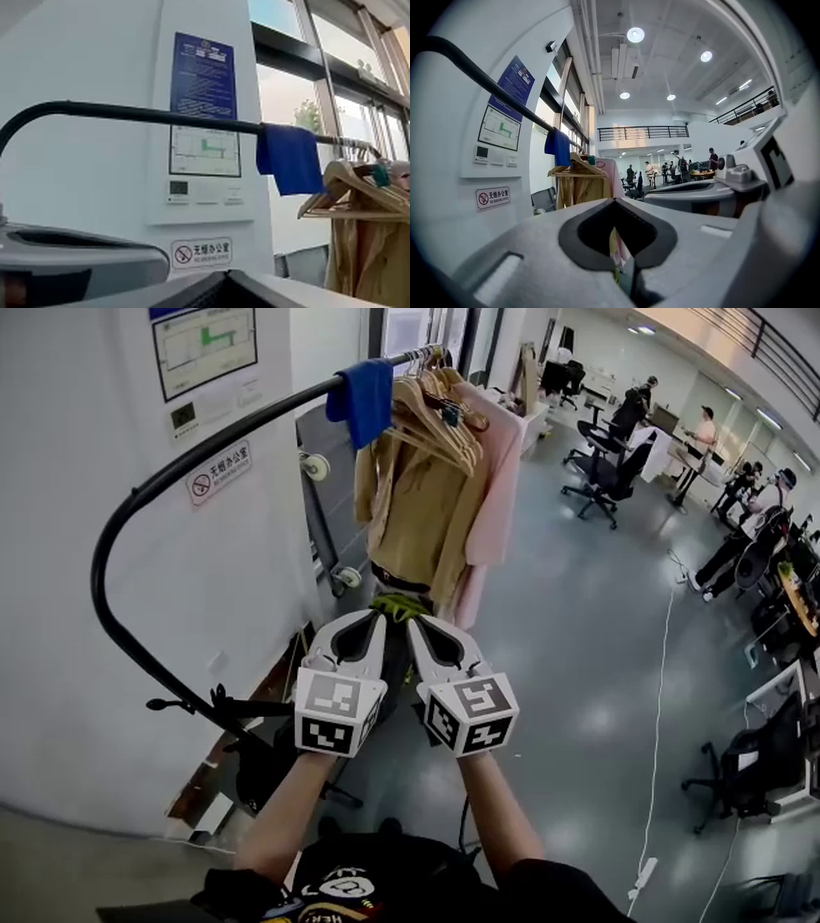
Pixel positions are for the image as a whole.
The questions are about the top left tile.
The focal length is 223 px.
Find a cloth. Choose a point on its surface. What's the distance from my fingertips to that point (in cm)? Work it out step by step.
Where the fingertips would meet: pixel (216, 268), depth ≈ 10.7 cm
Cloth: pixel (291, 159), depth ≈ 48.3 cm
Forward = object depth - fingertip depth = 48.3 - 10.7 = 37.6 cm
Right of the fingertips ≈ 14.0 cm
Down from the fingertips ≈ -6.2 cm
Straight-line distance = √(forward² + right² + down²) = √(37.6² + 14.0² + (-6.2)²) = 40.6 cm
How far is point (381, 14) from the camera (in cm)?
318.2
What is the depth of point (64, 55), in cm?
73.3
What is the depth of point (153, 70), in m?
0.879
